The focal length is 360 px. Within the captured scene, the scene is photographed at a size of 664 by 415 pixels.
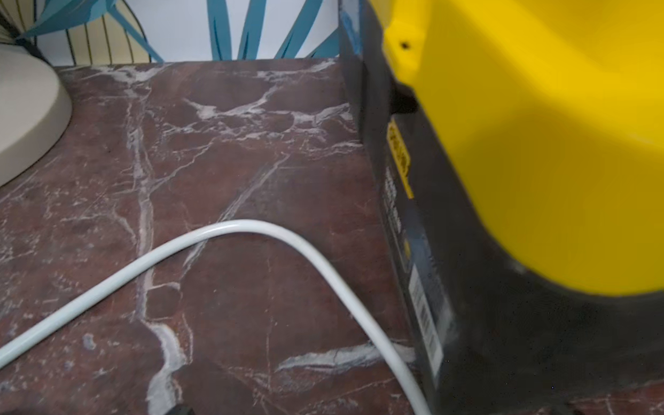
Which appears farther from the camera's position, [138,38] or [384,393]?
[138,38]

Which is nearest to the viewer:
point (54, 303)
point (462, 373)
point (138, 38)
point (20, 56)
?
point (462, 373)

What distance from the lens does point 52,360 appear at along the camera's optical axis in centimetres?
18.7

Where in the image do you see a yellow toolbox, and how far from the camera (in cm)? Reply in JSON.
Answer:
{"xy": [645, 94], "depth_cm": 4.1}

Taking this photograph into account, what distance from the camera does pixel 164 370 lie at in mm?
181

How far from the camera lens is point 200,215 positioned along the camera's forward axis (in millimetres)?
250

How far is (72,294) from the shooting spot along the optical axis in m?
0.211

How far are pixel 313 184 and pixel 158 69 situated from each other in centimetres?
22.8

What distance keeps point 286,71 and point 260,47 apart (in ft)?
0.237

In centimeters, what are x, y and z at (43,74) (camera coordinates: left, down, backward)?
(23.7, -10.3, -33.2)

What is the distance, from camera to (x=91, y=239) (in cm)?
23.8

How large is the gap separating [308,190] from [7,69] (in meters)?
0.279

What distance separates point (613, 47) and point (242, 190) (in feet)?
0.791

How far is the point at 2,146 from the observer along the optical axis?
268mm

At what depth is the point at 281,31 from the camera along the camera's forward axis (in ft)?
1.411

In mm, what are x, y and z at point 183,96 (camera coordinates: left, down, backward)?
(134, -94, -352)

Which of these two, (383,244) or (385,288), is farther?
(383,244)

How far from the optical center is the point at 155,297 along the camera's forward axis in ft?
0.683
